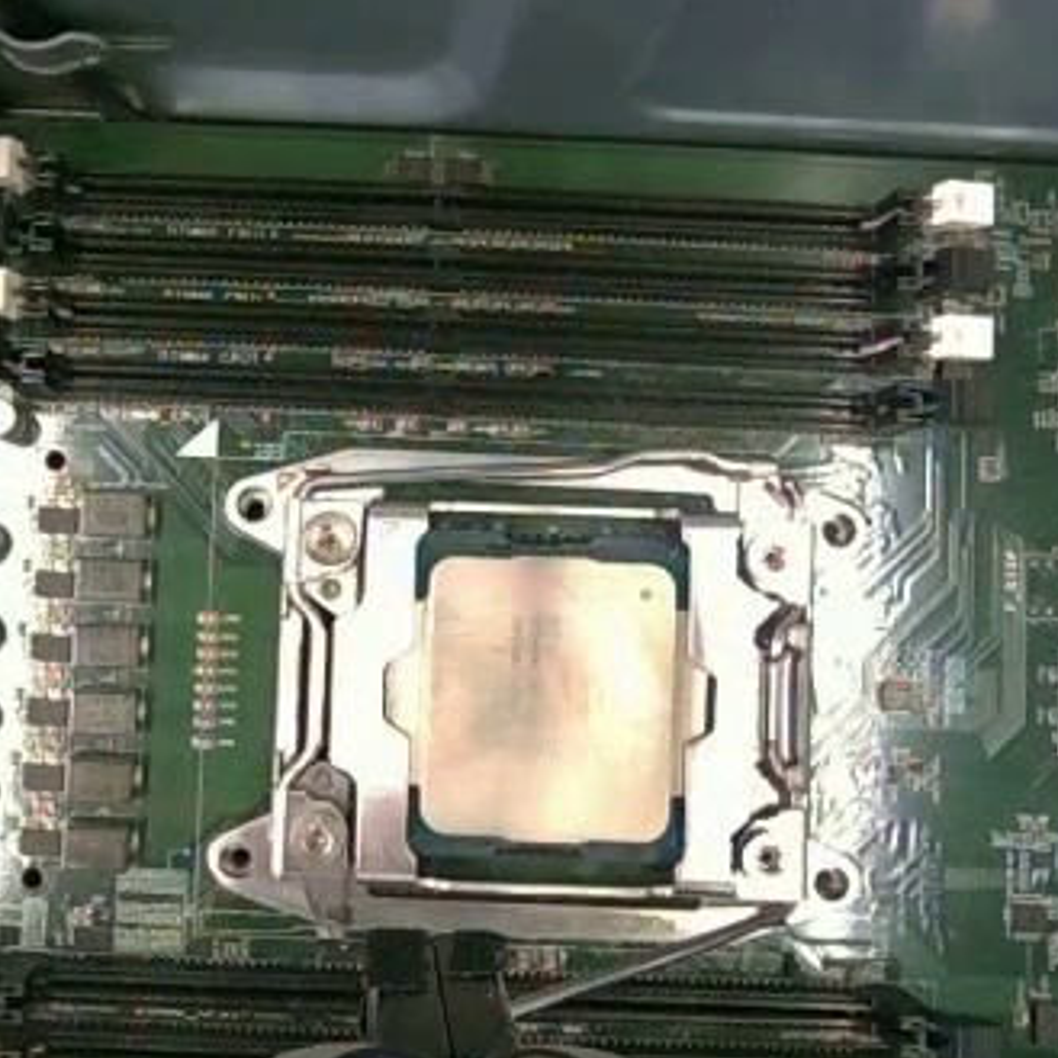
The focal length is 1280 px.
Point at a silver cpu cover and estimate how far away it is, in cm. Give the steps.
Location: (545, 657)
Edges: (279, 692), (803, 698)
Size in pixels = sqrt((803 - 279)^2 + (698 - 692)^2) = 524 px
True size ≈ 8.1 cm
Distance = focal length * true size / size in pixels = 1280 * 8.1 / 524 = 19.8 cm
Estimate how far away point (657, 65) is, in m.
0.19
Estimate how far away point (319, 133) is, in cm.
20.9
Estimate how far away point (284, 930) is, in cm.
20.0
